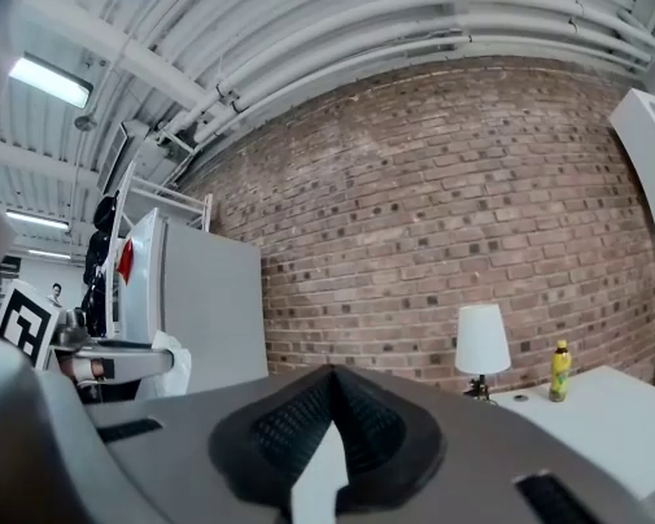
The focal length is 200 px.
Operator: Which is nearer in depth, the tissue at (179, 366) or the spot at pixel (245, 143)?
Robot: tissue at (179, 366)
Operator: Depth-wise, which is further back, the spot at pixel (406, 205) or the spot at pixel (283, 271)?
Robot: spot at pixel (283, 271)
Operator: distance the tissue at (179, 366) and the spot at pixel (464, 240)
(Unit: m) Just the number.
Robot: 0.907
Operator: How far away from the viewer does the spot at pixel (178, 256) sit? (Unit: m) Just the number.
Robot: 0.615
